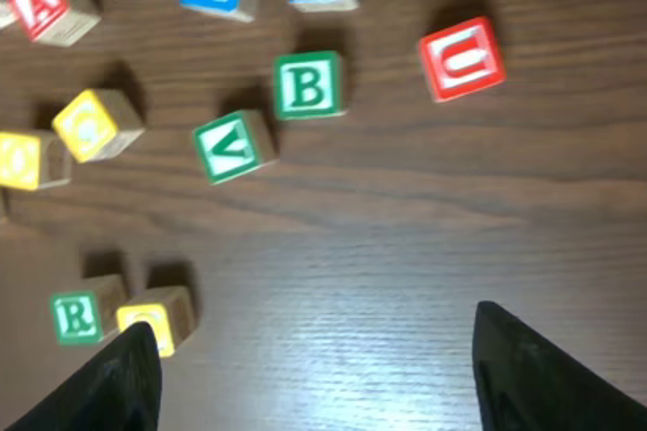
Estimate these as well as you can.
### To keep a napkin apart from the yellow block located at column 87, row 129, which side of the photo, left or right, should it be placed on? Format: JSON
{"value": "right"}

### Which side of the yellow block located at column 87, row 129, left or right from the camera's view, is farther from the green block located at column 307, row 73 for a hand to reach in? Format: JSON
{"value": "left"}

